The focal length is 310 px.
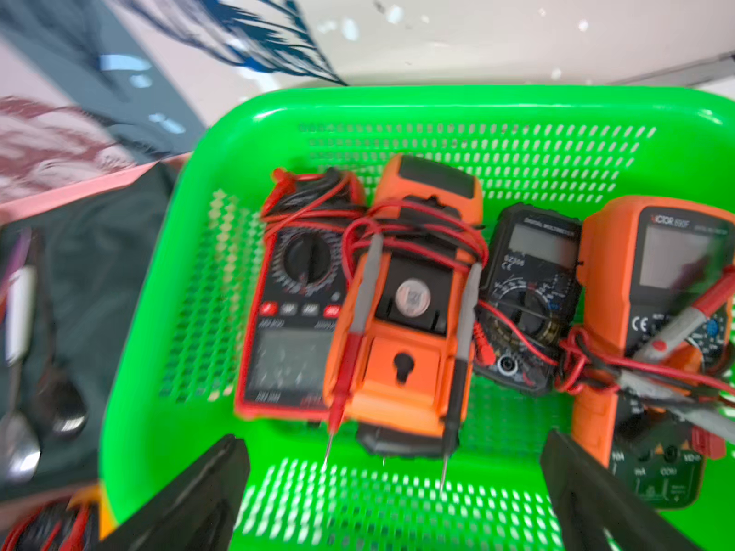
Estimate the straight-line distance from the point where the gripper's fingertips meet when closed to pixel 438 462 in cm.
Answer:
13.8

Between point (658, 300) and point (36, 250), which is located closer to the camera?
point (658, 300)

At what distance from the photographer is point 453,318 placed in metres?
0.180

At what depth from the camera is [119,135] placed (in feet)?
1.023

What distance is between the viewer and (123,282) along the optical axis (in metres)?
0.301

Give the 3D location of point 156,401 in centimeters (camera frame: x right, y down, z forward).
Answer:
(-11.5, 6.4, 18.1)

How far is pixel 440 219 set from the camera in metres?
0.192

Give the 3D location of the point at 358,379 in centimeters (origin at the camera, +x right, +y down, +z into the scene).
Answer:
(-0.4, 5.0, 16.2)

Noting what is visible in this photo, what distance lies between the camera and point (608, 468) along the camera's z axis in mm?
163

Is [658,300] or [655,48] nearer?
[658,300]

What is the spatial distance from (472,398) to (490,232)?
5.06 inches

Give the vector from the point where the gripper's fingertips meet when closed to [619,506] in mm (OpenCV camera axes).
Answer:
(46, -3, -33)

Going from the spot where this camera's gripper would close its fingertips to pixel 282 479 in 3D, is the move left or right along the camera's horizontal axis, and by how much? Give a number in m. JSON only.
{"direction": "left", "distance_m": 0.061}

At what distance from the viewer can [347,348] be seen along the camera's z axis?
165 millimetres

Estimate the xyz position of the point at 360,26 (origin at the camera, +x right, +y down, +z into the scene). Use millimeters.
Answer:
(-5, -196, 260)

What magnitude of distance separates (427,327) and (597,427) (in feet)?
0.358

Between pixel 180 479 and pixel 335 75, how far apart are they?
305 millimetres

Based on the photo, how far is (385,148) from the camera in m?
0.231

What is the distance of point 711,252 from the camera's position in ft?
0.524

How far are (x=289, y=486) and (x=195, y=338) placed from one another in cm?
10.4

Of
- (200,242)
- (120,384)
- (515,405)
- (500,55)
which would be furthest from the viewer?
(500,55)

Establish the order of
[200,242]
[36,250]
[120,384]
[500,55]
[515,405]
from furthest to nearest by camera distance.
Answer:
[36,250]
[500,55]
[515,405]
[200,242]
[120,384]

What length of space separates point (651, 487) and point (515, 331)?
10.9 centimetres

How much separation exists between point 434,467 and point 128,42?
368 mm

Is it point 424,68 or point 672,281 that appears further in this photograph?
point 424,68

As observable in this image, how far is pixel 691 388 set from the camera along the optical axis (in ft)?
0.473

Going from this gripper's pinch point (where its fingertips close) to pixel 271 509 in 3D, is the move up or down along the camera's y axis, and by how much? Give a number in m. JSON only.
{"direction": "down", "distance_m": 0.074}
